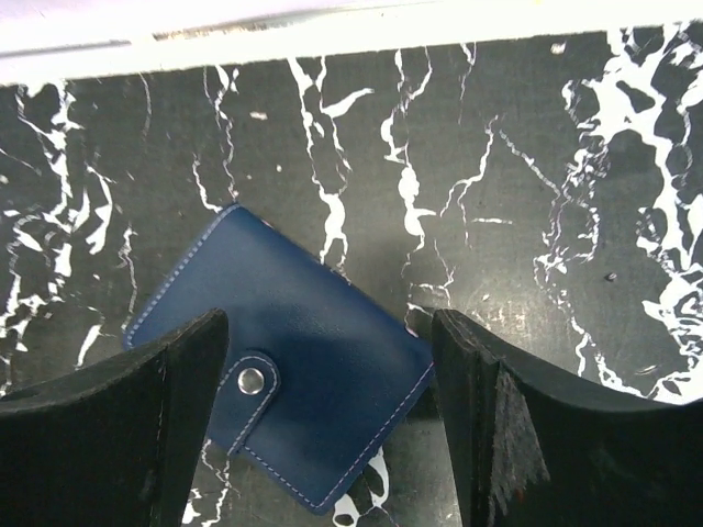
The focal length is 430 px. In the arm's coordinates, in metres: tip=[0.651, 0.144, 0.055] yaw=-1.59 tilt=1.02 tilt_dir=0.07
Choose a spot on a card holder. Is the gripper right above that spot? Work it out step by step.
Card holder: at (323, 373)
Spot straight below the gripper: (334, 317)
Gap right in the image ~ -0.004 m
Gap up in the image ~ -0.021 m
Image right, in the arm's axes = (cos(yaw), sin(yaw)) = (cos(-1.59), sin(-1.59)) = (-0.019, -1.000)
Image up, in the arm's axes = (-sin(yaw), cos(yaw)) = (1.000, -0.019)
Move = gap right * image right + gap up * image up = -0.004 * (-0.019, -1.000) + (-0.021) * (1.000, -0.019) = (-0.021, 0.004) m
Target = tip + move = (0.651, 0.144) + (-0.021, 0.004) = (0.630, 0.148) m
Distance to move = sqrt((-0.021)**2 + 0.004**2) = 0.021 m
Lined up (within 0.02 m)? 0.021 >= 0.02, so no
